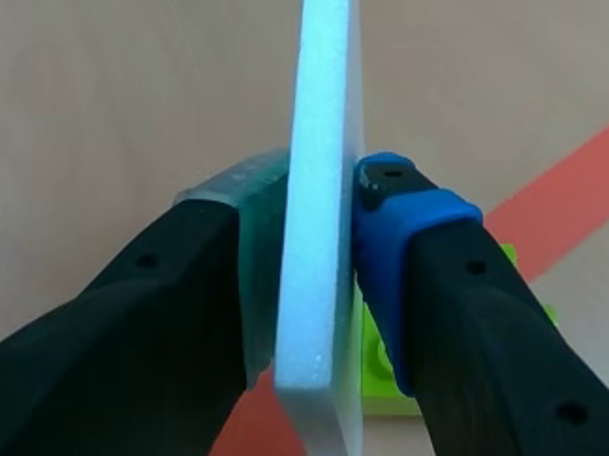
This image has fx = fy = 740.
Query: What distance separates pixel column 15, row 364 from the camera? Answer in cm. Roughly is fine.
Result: 7cm
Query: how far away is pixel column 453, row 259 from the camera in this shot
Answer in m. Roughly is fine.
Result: 0.09m
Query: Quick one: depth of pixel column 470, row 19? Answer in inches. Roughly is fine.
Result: 8in
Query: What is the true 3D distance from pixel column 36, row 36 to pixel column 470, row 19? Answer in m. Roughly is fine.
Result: 0.13m
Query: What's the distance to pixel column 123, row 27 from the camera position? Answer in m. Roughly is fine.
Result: 0.22m
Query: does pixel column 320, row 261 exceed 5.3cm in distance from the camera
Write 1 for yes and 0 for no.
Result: 1
